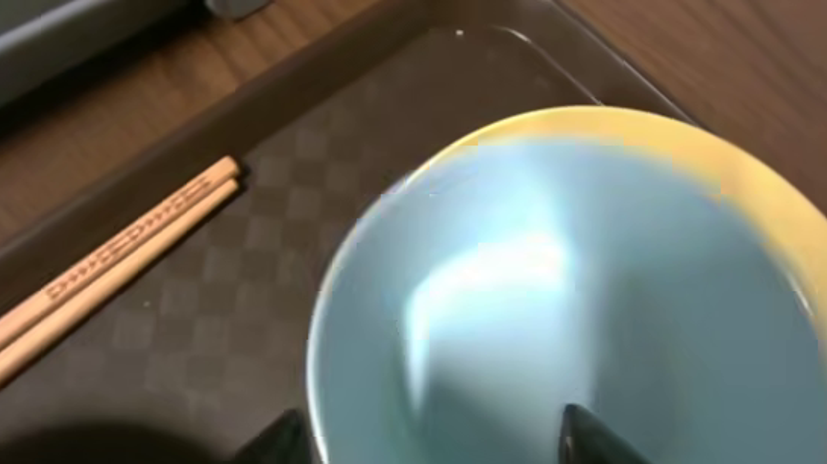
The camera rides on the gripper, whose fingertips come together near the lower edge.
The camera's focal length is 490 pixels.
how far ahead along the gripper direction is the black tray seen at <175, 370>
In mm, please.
59 mm

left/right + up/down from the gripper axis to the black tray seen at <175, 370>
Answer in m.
0.082 m to the left / 0.025 m down

